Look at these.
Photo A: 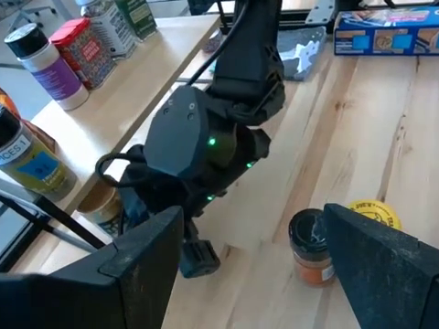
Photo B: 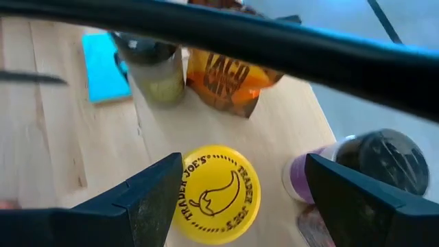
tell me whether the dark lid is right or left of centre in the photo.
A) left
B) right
A
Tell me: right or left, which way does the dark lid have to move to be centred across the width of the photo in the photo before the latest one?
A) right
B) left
B
